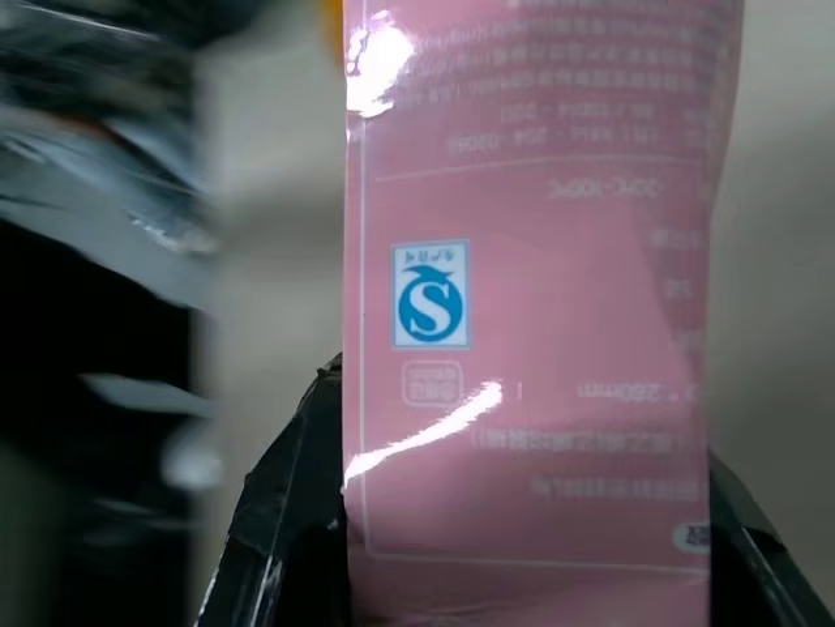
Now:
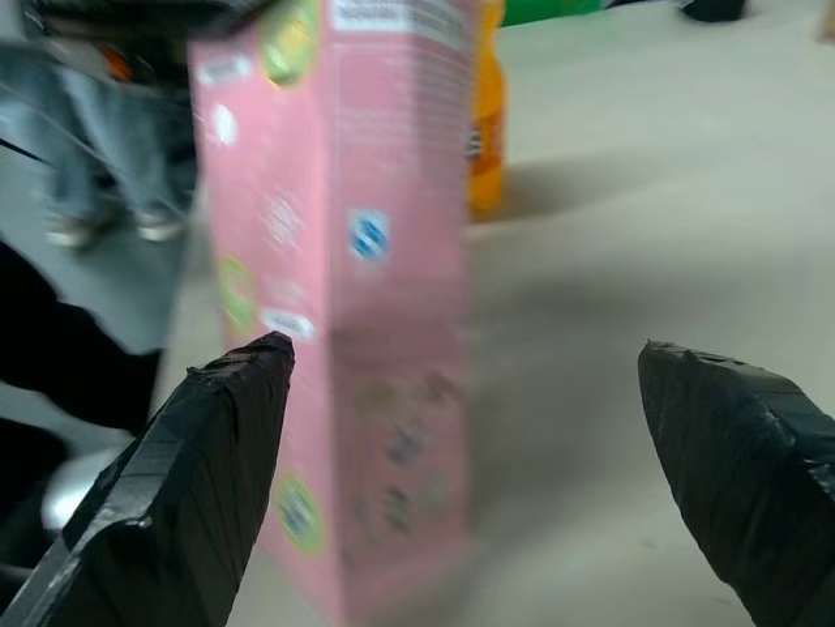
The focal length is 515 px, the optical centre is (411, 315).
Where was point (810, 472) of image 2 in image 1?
on the gripper
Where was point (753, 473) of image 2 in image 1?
on the gripper
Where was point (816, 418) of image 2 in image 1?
on the gripper
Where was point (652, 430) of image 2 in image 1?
on the gripper
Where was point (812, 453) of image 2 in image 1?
on the gripper
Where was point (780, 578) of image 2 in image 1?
on the gripper
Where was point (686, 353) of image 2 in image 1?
on the gripper
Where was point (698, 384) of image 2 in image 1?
on the gripper
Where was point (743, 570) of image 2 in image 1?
on the gripper
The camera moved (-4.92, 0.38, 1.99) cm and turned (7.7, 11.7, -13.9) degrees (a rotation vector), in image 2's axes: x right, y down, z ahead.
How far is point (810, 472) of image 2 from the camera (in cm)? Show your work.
In image 1: it moves with the camera, so can't triangulate
Depth: about 5.9 cm
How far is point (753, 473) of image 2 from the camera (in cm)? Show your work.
In image 1: it moves with the camera, so can't triangulate
Depth: about 6.8 cm
